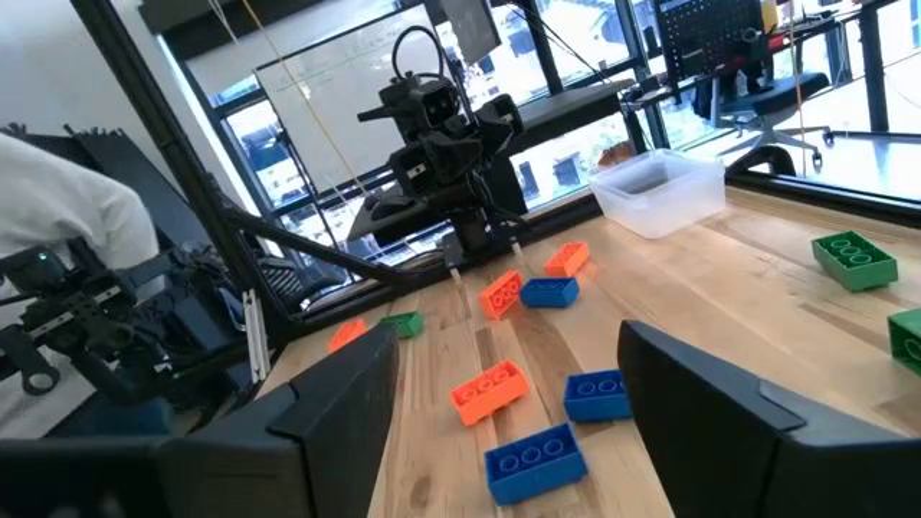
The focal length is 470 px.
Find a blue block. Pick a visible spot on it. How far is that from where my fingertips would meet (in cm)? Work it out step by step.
Where the fingertips would meet: pixel (515, 339), depth ≈ 10.9 cm
Blue block: pixel (536, 465), depth ≈ 30.9 cm
Forward = object depth - fingertip depth = 30.9 - 10.9 = 20.0 cm
Right of the fingertips ≈ 3.3 cm
Down from the fingertips ≈ 11.8 cm
Total distance = sqrt(forward^2 + right^2 + down^2) = sqrt(20.0^2 + 3.3^2 + 11.8^2) = 23.5 cm
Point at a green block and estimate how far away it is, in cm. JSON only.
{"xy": [858, 265], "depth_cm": 36.7}
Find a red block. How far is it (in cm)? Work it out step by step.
Position in the image: (500, 295)
Opposite edges: (484, 310), (522, 279)
Size in pixels = sqrt((522 - 484)^2 + (310 - 279)^2) = 49 px
Physical size ≈ 6.5 cm
Distance = focal length * physical size / size in pixels = 470 * 6.5 / 49 = 62.3 cm
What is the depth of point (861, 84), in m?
2.958
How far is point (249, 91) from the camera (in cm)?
351.0
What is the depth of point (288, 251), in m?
0.820
